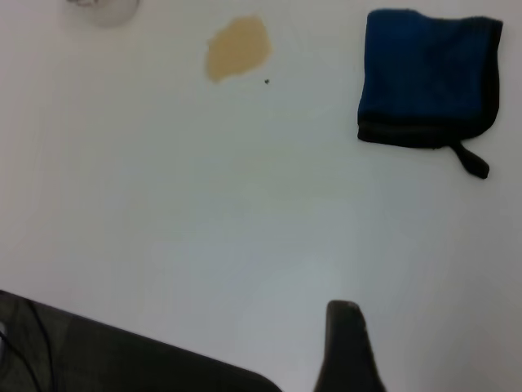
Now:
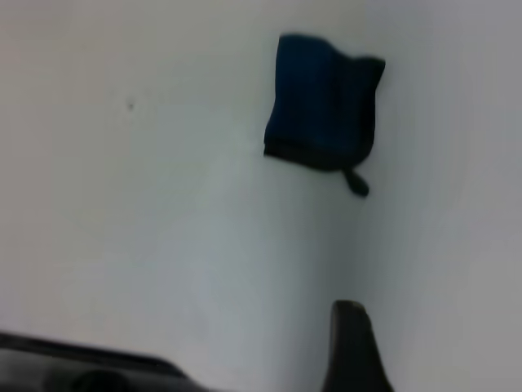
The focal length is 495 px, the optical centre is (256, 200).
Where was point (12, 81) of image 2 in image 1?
[152, 63]
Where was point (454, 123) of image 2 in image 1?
out of view
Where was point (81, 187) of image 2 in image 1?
[200, 162]
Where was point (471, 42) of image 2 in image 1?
out of view
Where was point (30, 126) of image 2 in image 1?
[161, 104]
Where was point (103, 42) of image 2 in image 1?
[242, 29]
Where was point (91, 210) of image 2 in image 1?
[208, 186]
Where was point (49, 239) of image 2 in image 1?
[161, 214]
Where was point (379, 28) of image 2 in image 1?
out of view
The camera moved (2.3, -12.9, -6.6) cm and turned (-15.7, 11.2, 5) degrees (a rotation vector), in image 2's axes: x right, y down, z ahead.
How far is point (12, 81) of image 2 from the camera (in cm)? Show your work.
In image 1: (152, 63)
Lens distortion: small
Without the rotation = (152, 63) rotated by (15.7, -11.2, -5) degrees = (2, -100)
Shift in y = -100 - 81 = -181 px
Pixels from centre = -100 - 200 = -300 px
Depth = (focal length * move down - pixels from centre * move ahead) / shift = (495 * (-12.9) - (-300) * (-6.6)) / (-181) = (-6385.5 - 1980) / (-181) = -8365.5 / (-181) = 46.2 cm
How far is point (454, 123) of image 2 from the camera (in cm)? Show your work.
In image 1: out of view, so can't triangulate
Depth by eye ~ 46.0 cm
